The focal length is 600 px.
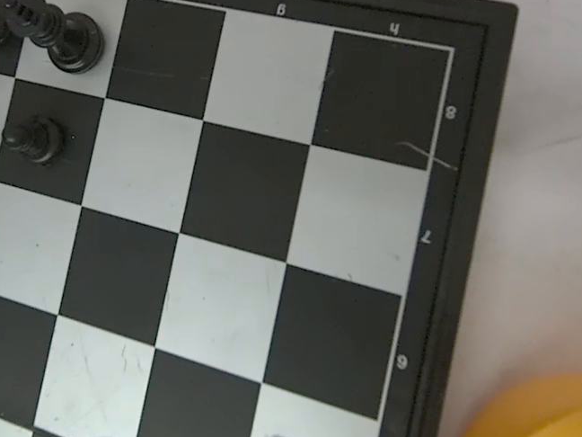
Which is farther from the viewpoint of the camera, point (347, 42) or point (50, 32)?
point (347, 42)

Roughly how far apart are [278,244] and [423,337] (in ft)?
0.160

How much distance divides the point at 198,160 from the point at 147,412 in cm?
7.8

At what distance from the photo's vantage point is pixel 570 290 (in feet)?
0.689

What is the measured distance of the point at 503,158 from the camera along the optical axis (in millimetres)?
210

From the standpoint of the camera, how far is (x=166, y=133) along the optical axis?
19.7 centimetres

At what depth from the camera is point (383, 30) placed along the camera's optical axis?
0.191 m

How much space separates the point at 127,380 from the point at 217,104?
0.090m

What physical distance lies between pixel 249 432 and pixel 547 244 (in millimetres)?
109

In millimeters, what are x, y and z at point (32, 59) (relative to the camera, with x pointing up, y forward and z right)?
(53, 199, -93)

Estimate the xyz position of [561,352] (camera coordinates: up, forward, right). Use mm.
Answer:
(-37, 211, 80)

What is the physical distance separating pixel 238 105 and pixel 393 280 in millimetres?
69

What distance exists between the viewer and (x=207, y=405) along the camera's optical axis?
0.653 feet

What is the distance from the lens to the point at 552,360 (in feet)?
0.693

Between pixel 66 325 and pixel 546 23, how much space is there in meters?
0.184

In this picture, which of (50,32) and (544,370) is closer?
(50,32)

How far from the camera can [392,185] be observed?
7.58 inches

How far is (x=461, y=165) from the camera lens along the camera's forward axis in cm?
19.0

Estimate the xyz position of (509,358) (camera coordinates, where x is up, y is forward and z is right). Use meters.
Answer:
(-0.039, 0.212, 0.066)

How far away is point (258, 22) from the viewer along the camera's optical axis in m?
0.193
